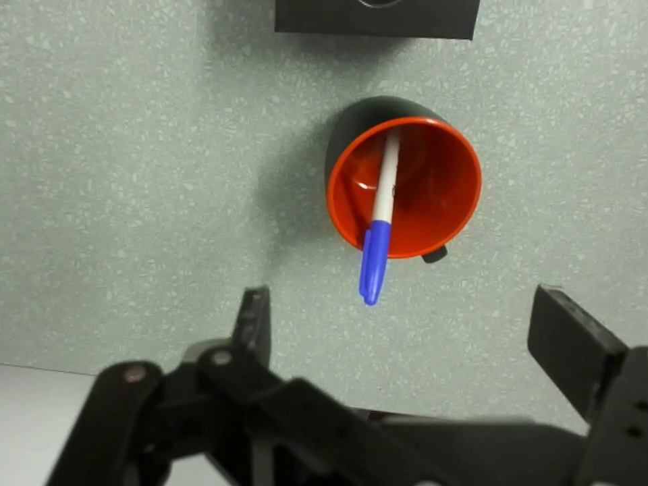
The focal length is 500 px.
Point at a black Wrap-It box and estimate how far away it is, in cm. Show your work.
Pixel: (434, 21)
Edge pixels: (275, 19), (475, 19)
Size in the image = 475 - 275 = 200 px
True size ≈ 10.1 cm
Distance = focal length * true size / size in the image = 500 * 10.1 / 200 = 25.2 cm
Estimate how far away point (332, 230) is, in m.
0.40
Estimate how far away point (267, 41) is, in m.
0.32
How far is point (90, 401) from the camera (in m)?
0.10
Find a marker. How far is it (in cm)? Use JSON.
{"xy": [377, 235], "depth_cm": 29.3}
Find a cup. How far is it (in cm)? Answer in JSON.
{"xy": [437, 187], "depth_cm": 32.9}
